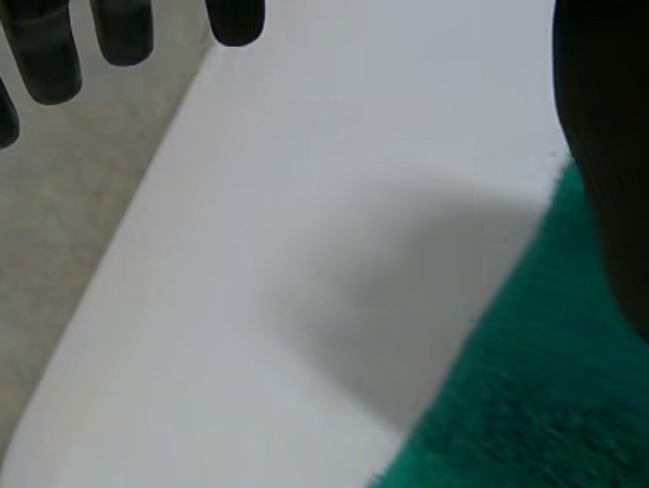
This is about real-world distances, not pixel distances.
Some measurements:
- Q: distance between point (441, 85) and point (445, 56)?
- 1.7 centimeters
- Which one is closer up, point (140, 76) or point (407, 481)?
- point (407, 481)
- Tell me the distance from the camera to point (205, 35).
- 60.2 centimeters
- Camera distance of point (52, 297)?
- 58.7 centimeters
